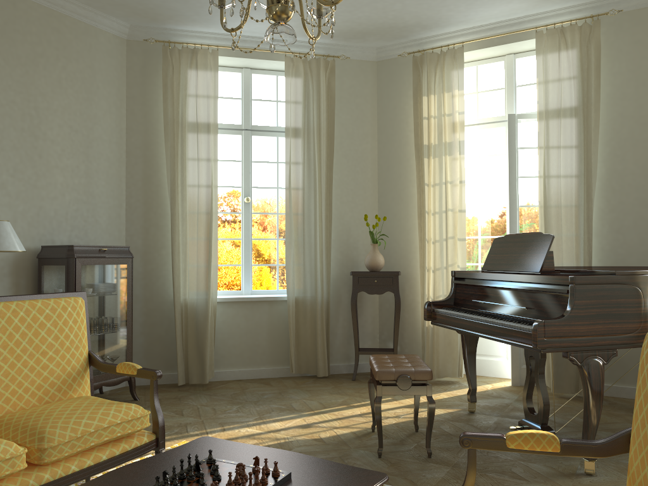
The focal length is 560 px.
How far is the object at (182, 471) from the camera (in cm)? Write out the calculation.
Edges: (182, 459), (182, 480)
True size: about 7.4 cm
Apparent size = 480 - 459 = 21 px
Distance from the camera = focal length * true size / apparent size = 560 * 7.4 / 21 = 197.3 cm
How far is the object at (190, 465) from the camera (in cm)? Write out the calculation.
Edges: (188, 453), (186, 476)
True size: about 8.0 cm
Apparent size = sqrt((188 - 186)^2 + (476 - 453)^2) = 23 px
Distance from the camera = focal length * true size / apparent size = 560 * 8.0 / 23 = 194.8 cm
